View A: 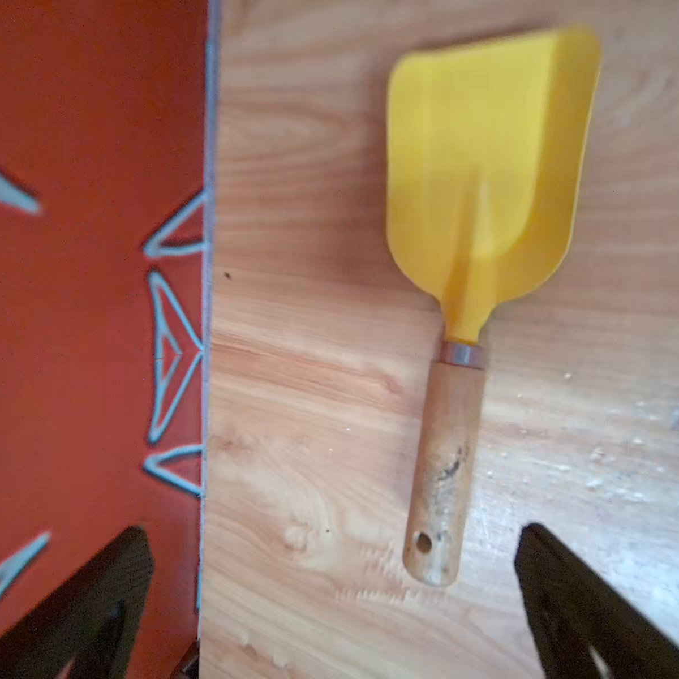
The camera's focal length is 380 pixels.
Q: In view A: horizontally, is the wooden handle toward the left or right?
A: right
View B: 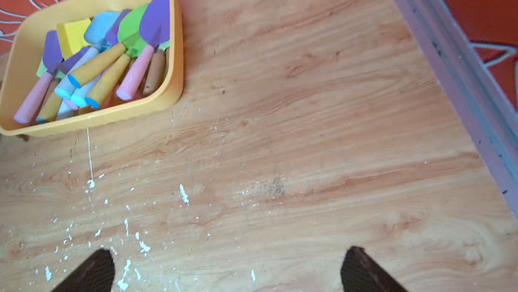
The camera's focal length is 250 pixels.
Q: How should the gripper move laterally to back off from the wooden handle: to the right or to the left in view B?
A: right
